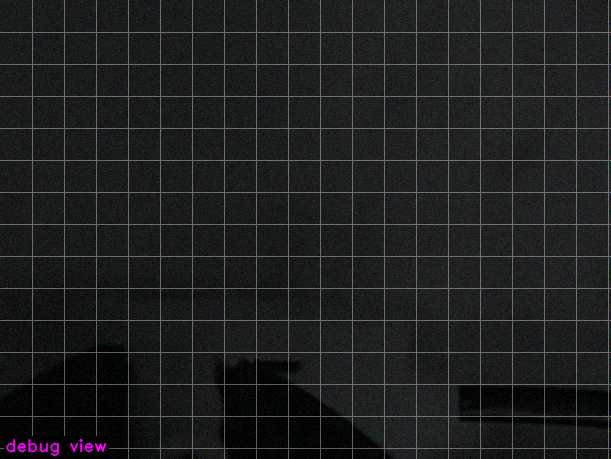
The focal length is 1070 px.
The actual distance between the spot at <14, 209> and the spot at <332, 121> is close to 5.2 cm.
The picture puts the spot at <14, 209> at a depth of 16.6 cm.
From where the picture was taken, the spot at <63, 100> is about 16.8 cm away.
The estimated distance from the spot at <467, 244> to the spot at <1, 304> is 7.3 cm.
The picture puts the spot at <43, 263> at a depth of 16.6 cm.
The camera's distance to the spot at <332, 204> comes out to 16.9 cm.
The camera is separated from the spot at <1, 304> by 16.4 cm.
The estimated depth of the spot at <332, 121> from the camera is 17.0 cm.
